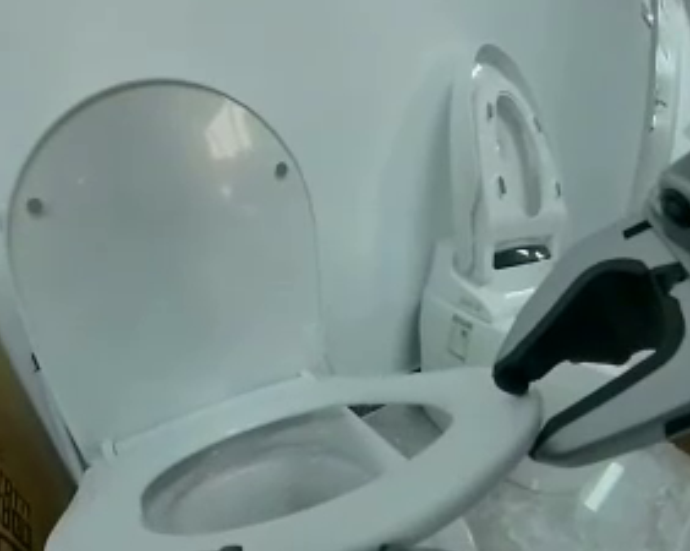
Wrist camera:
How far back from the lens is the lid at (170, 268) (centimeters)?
38.7 centimeters.
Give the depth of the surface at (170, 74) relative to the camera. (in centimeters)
54.0 centimeters.
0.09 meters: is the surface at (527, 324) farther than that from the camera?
Yes.
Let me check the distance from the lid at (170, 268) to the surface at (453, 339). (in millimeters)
688 millimeters.
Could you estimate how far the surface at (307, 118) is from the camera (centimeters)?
71.4 centimeters.
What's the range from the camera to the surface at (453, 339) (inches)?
34.5 inches.
